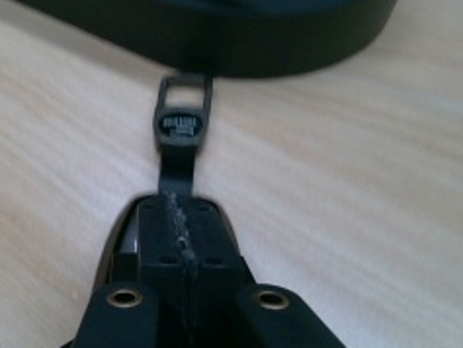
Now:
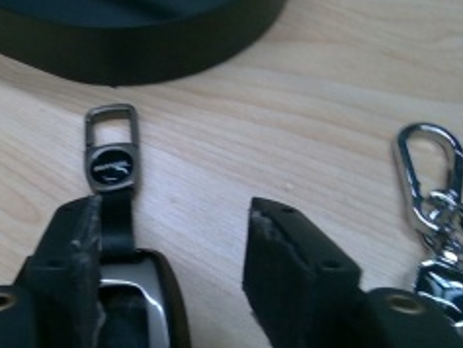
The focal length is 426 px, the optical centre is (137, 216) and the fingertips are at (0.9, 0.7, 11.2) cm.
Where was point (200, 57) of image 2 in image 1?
[303, 59]
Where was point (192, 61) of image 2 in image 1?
[295, 62]
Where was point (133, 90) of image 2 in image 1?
[234, 84]
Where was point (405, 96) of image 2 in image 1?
out of view
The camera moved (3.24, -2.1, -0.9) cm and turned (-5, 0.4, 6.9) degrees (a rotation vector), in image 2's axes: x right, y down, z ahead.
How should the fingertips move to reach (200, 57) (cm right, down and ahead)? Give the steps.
In image 1: (303, 59)
Lens distortion: small
With the camera's turn undone = (303, 59) rotated by (5, -0.4, -6.9) degrees = (283, -4)
Disparity in x = 283 - 200 = 83 px
Pixels from centre = 283 - 137 = 146 px
Depth = (focal length * move right - pixels from centre * move ahead) / disparity = (426 * 3.24 - 146 * (-0.9)) / 83 = (1380.24 - (-131.4)) / 83 = 1511.64 / 83 = 18.2 cm
Right of the camera = (x - centre x) * depth / focal length = (200 - 137) * 18.2 / 426 = 2.7 cm
Down from the camera = (y - centre y) * depth / focal length = (57 - 216) * 18.2 / 426 = -6.8 cm
From the fingertips = (right, down, depth) - fingertips = (2.7, -6.8, 18.2) - (0.9, 0.7, 11.2) = (1.8, -7.5, 7.0) cm
Between the fingers? no
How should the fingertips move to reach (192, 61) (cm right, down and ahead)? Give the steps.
In image 1: (295, 62)
Lens distortion: small
With the camera's turn undone = (295, 62) rotated by (5, -0.4, -6.9) degrees = (275, 0)
Disparity in x = 275 - 192 = 83 px
Pixels from centre = 275 - 137 = 138 px
Depth = (focal length * move right - pixels from centre * move ahead) / disparity = (426 * 3.24 - 138 * (-0.9)) / 83 = (1380.24 - (-124.2)) / 83 = 1504.44 / 83 = 18.1 cm
Right of the camera = (x - centre x) * depth / focal length = (192 - 137) * 18.1 / 426 = 2.3 cm
Down from the camera = (y - centre y) * depth / focal length = (61 - 216) * 18.1 / 426 = -6.6 cm
From the fingertips = (right, down, depth) - fingertips = (2.3, -6.6, 18.1) - (0.9, 0.7, 11.2) = (1.4, -7.3, 6.9) cm
Between the fingers? no
